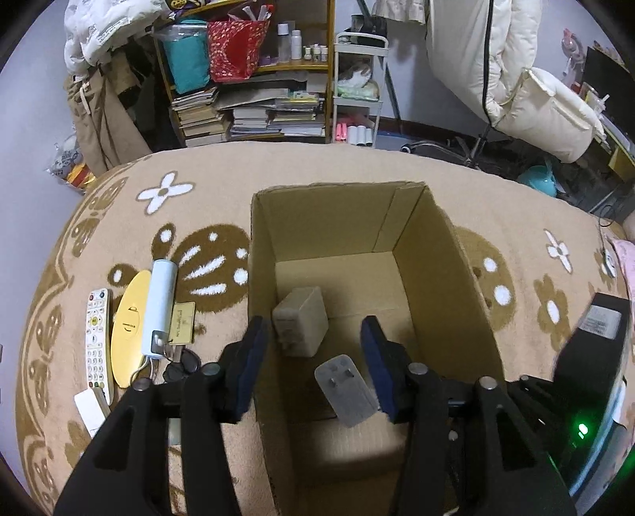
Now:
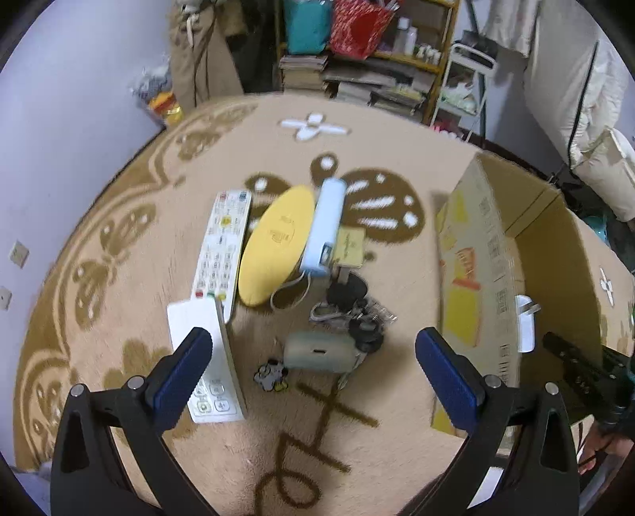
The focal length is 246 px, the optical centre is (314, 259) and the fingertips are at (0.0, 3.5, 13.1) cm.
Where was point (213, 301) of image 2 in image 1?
[93, 392]
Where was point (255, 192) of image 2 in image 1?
[114, 285]
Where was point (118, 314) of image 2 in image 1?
[58, 402]
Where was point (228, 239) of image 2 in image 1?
[97, 336]
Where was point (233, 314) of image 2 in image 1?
[114, 396]
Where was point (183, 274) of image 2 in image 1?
[83, 367]
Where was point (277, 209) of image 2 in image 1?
[126, 300]
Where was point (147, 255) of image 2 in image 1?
[62, 353]
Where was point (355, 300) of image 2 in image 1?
[185, 378]
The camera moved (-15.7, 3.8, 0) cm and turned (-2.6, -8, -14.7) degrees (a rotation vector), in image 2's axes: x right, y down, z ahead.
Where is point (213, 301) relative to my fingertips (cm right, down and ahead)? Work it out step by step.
Same point in image 1: (93, 392)
Lens distortion: too large to triangulate
Depth by eye ≈ 18.6 cm
Right of the camera ≈ -8.2 cm
Down from the camera ≈ 3.4 cm
Offset = (right, down, depth) - fingertips = (-8.2, 3.4, 18.6) - (0.0, 3.5, 13.1) = (-8.2, -0.1, 5.5) cm
Between the fingers? no
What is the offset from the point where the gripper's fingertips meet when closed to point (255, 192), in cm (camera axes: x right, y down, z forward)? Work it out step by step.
Same point in image 1: (114, 285)
Lens distortion: too large to triangulate
Depth by eye ≈ 27.8 cm
Right of the camera ≈ -6.9 cm
Down from the camera ≈ -7.9 cm
Offset = (right, down, depth) - fingertips = (-6.9, -7.9, 27.8) - (0.0, 3.5, 13.1) = (-6.9, -11.4, 14.7) cm
Between the fingers? no
